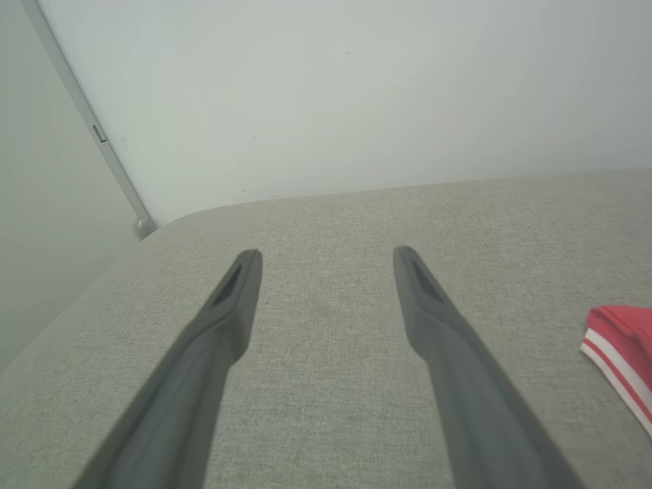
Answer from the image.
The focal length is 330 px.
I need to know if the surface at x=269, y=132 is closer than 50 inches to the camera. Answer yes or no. yes
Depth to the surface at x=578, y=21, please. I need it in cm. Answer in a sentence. The range from the camera to the surface at x=578, y=21 is 43.8 centimeters.
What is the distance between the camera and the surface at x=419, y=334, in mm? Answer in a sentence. In camera coordinates, the surface at x=419, y=334 has a depth of 81 millimeters.
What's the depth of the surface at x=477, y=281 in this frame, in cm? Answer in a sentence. The z-distance from the camera to the surface at x=477, y=281 is 25.3 centimeters.
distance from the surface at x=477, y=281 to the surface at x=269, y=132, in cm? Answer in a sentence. The direct distance between the surface at x=477, y=281 and the surface at x=269, y=132 works out to 52.8 centimeters.
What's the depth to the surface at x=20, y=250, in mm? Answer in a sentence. The distance between the lens and the surface at x=20, y=250 is 605 millimeters.
